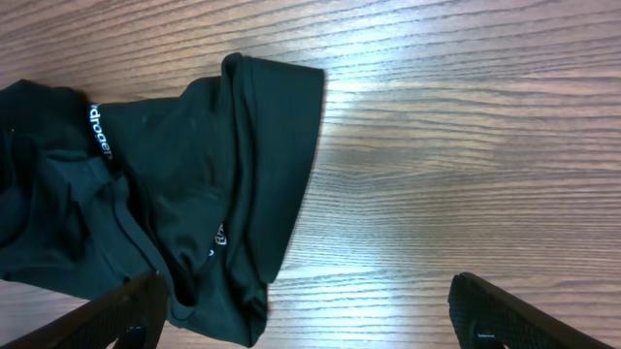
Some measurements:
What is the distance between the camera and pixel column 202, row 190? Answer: Its depth is about 29 cm.
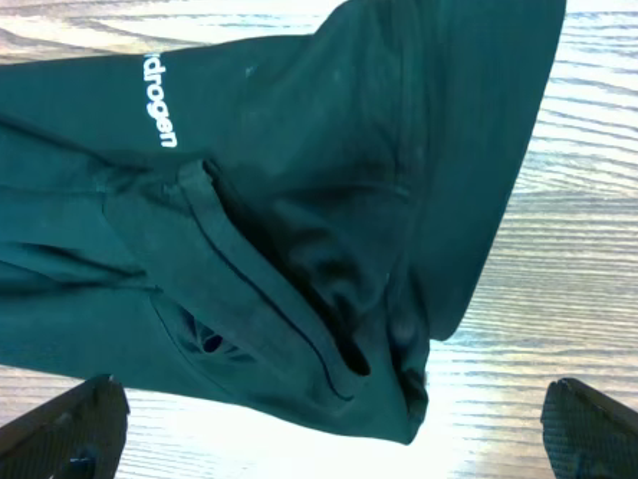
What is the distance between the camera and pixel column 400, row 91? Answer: Its depth is about 23 cm.
